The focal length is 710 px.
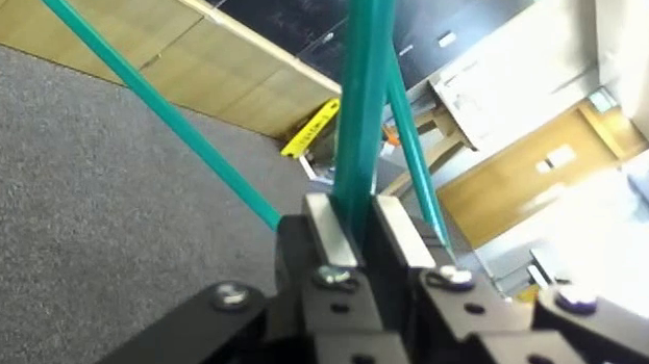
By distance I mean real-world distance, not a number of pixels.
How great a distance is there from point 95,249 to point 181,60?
152.5 centimetres

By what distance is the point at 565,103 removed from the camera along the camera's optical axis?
854.8 centimetres

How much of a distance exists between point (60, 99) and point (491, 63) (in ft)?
16.06

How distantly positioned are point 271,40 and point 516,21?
2.94 metres

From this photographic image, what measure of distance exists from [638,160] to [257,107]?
4.83 m

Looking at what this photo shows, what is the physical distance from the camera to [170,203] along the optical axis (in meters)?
3.54

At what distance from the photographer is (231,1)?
372.6 cm

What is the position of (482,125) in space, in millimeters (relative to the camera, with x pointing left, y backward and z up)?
(-1721, -8306, 641)

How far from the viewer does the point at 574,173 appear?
27.351 feet

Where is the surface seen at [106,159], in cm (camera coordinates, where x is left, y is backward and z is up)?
(101.5, -321.6, 10.3)

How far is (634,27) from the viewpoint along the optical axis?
21.531 feet

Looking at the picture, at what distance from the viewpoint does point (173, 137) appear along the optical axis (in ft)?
13.28

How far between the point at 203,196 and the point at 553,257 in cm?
537.3

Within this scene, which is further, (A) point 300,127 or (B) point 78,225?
(A) point 300,127

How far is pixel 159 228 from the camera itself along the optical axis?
3.27 m

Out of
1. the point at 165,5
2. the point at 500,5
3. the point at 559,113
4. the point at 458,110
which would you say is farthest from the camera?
the point at 559,113

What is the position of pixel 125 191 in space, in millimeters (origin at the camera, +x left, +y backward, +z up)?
(920, -3205, -47)

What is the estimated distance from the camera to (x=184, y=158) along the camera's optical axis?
13.165 ft

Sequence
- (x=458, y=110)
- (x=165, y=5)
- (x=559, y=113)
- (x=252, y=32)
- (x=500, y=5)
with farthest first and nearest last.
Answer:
(x=559, y=113) > (x=458, y=110) > (x=500, y=5) > (x=252, y=32) > (x=165, y=5)

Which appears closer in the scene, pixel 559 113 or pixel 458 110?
pixel 458 110

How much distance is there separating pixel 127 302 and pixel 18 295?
0.57m

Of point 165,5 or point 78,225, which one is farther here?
point 165,5

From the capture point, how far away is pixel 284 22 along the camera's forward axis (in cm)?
424.3
